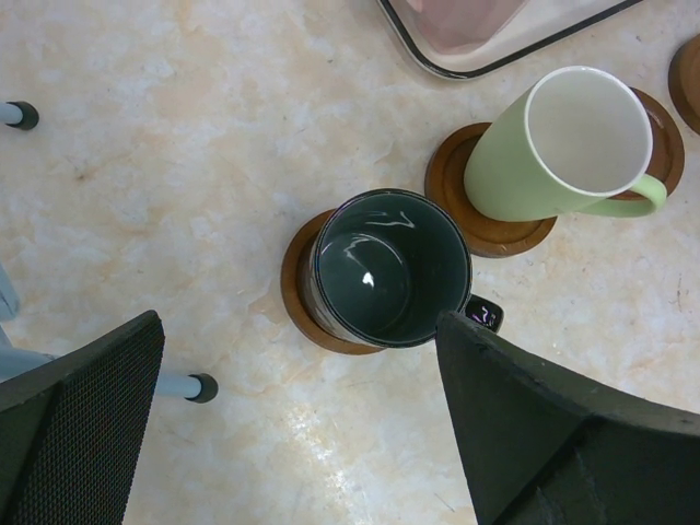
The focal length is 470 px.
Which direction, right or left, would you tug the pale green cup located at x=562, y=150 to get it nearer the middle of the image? left
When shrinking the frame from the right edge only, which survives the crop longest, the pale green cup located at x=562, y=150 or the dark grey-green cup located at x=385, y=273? the dark grey-green cup
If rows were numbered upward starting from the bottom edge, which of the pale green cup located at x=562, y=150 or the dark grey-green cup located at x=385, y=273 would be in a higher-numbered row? the pale green cup
